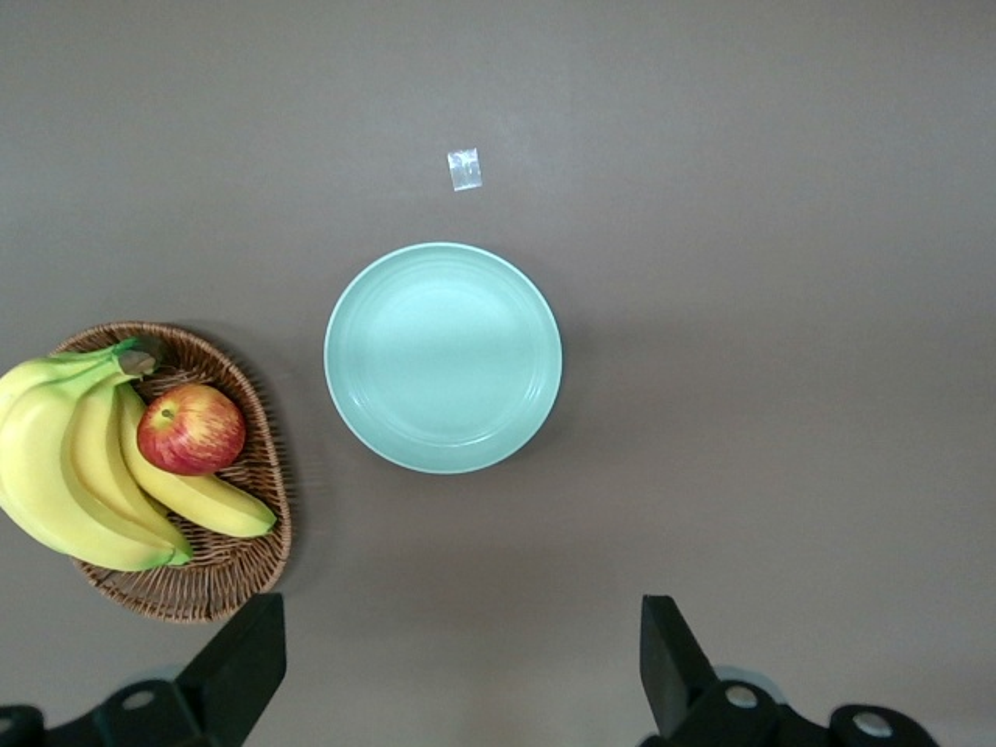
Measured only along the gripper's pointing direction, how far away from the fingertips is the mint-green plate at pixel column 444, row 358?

To be level with the mint-green plate at pixel column 444, row 358, the gripper must still advance 0.365 m.

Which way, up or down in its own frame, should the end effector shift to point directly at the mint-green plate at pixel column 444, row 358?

In the tool frame, pointing straight at the mint-green plate at pixel column 444, row 358 requires the gripper to move up.

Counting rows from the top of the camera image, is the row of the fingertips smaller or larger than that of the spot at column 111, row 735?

The row number is smaller for the fingertips.

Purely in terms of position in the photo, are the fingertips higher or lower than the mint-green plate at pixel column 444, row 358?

In the photo, the fingertips appear lower than the mint-green plate at pixel column 444, row 358.

